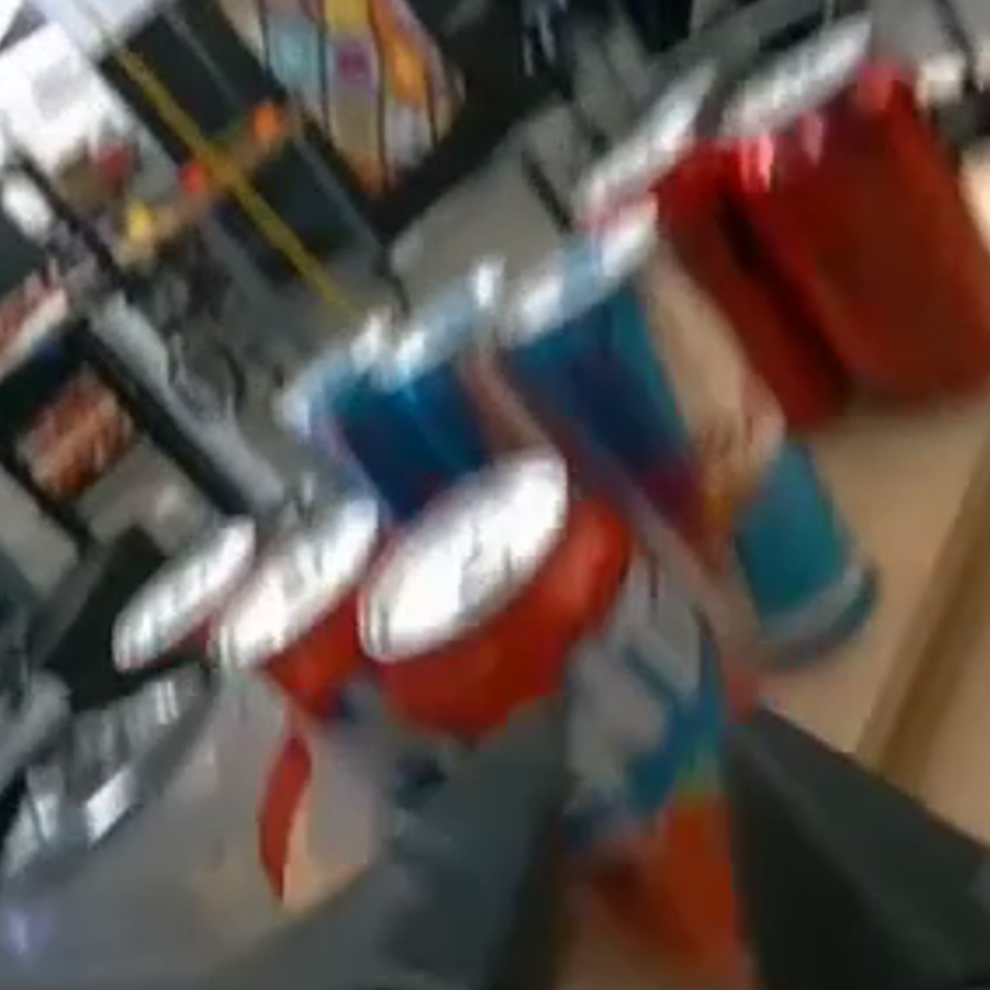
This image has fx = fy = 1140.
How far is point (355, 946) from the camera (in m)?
0.061
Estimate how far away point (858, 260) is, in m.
0.370
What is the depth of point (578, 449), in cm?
32.0
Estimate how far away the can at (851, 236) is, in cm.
35.8
